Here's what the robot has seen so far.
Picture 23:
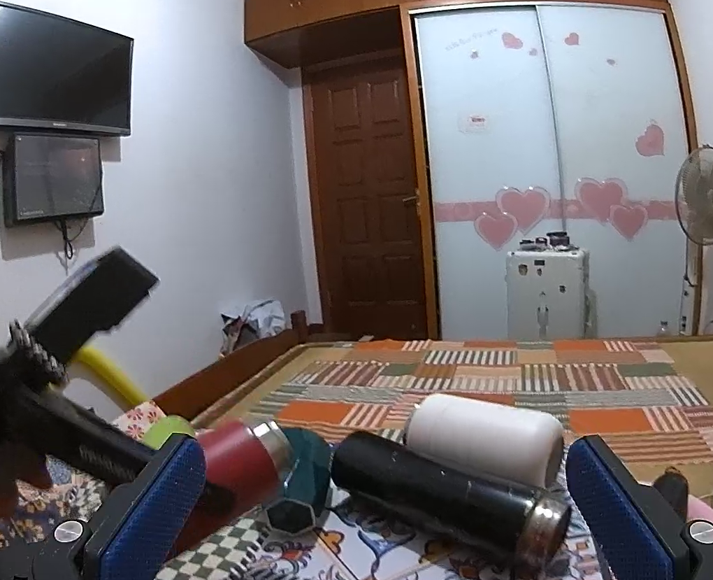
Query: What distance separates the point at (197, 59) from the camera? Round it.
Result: It's 2.0 metres away.
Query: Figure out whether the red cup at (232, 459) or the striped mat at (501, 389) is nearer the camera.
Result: Pretty sure it's the red cup.
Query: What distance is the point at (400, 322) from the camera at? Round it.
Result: Estimated at 3.1 metres.
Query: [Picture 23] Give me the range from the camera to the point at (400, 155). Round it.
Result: Somewhere near 2.9 metres.
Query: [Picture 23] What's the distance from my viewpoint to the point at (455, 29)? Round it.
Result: Approximately 2.1 metres.
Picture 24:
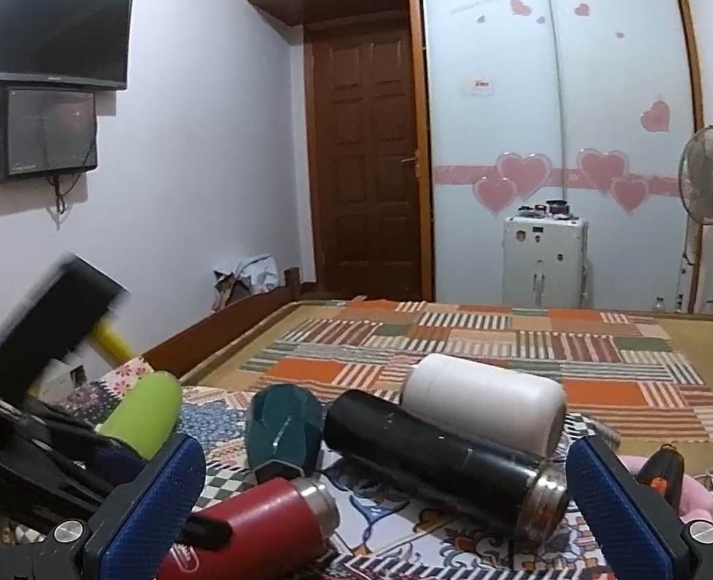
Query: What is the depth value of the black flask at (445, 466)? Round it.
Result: 0.3 metres, roughly.
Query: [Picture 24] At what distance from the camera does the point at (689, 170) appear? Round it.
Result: Roughly 1.3 metres.
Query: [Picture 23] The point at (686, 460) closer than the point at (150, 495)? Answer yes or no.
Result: no
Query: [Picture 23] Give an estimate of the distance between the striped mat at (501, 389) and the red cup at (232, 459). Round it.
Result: Approximately 0.9 metres.
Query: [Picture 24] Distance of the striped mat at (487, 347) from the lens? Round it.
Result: That's 1.1 metres.
